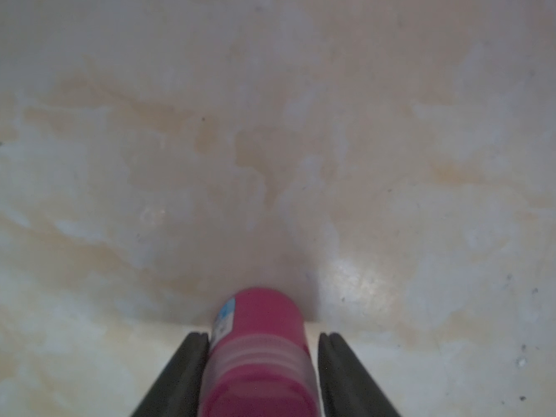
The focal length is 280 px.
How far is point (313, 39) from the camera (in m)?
0.08
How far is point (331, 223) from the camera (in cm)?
9.1
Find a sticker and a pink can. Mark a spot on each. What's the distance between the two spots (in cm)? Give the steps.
Sticker: pixel (223, 324), depth ≈ 8.8 cm
Pink can: pixel (259, 379), depth ≈ 6.8 cm
Offset in the image plane ≈ 1.1 cm
Depth offset = 8.8 - 6.8 = 2.0 cm
Distance = sqrt(offset in the image plane^2 + depth offset^2) = sqrt(1.1^2 + 2.0^2) = 2.3 cm
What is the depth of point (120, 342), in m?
0.10
